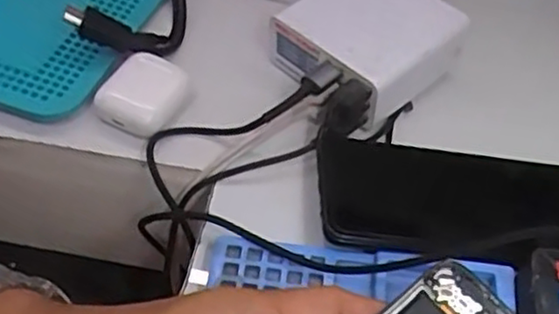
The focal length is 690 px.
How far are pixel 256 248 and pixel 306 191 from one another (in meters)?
0.074

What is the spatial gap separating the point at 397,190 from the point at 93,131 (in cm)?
18.0

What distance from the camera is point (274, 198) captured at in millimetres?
399

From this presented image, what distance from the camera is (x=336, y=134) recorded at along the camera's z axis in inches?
15.64

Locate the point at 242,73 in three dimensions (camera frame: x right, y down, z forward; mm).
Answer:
(-23, -53, 455)

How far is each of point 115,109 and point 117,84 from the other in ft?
0.054

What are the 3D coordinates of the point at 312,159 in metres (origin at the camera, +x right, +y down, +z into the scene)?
(0.019, 0.002, 0.397)

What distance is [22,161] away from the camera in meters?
0.406

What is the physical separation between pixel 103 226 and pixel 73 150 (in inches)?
2.50

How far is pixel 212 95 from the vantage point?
17.22 inches

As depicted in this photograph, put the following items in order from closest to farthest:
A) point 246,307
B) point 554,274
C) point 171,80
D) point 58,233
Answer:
point 246,307
point 554,274
point 171,80
point 58,233

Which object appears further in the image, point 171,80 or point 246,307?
point 171,80

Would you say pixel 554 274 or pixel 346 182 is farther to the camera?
pixel 346 182

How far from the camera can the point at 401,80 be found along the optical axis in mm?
404

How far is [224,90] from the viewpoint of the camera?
0.437 metres

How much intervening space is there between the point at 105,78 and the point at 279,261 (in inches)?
6.15

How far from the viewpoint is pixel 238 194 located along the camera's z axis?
0.391 meters

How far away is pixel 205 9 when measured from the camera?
20.07 inches

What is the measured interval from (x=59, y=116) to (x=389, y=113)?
0.193m

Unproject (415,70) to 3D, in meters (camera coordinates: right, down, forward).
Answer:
(0.079, -0.049, 0.407)

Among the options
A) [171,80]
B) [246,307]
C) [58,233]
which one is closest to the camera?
[246,307]

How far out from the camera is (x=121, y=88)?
40.6cm

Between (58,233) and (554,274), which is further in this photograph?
(58,233)
